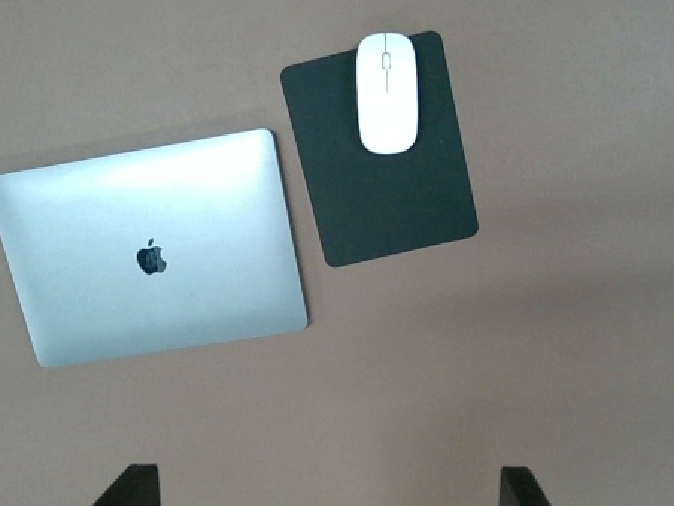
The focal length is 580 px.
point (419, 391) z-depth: 636 millimetres
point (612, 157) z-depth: 582 millimetres
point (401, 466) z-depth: 652 millimetres
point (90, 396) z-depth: 660 millimetres
